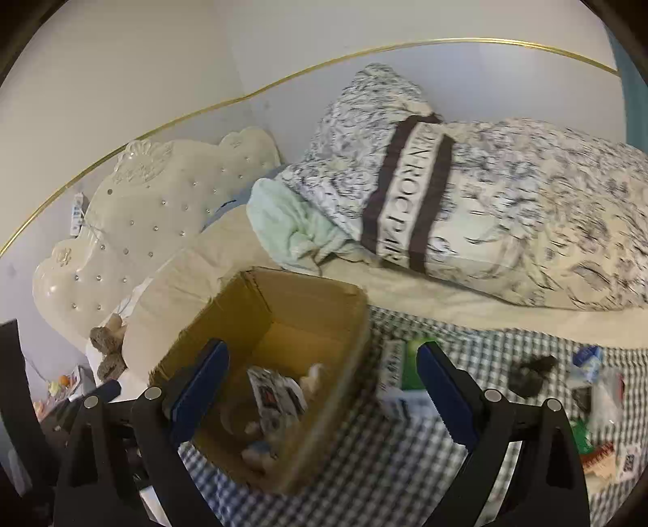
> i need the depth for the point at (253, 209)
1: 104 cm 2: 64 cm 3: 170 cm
2
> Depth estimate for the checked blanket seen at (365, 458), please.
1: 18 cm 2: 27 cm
2
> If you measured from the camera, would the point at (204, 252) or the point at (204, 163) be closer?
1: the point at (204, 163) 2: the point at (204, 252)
2
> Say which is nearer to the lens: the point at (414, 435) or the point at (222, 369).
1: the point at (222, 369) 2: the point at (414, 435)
1
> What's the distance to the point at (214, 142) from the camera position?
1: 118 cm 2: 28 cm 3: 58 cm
1
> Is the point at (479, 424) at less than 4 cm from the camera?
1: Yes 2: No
2
